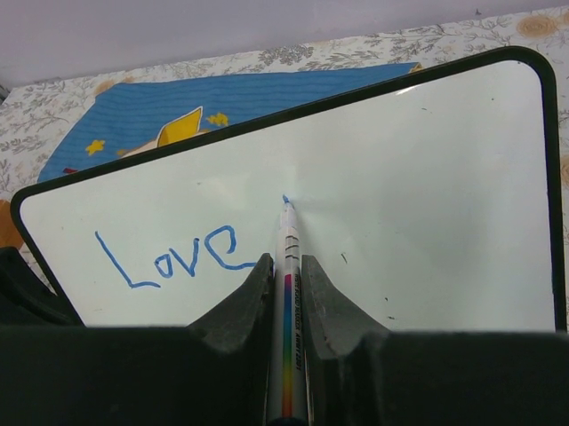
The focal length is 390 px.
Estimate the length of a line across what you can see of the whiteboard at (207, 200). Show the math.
Physical span ≈ 30.0 cm
Opposite edges: (13, 207), (558, 188)
Span in the image = √((558 - 13)² + (207 - 188)²) = 545 px
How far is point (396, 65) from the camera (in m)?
0.458
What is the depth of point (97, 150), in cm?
50.2
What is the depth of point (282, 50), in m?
0.537
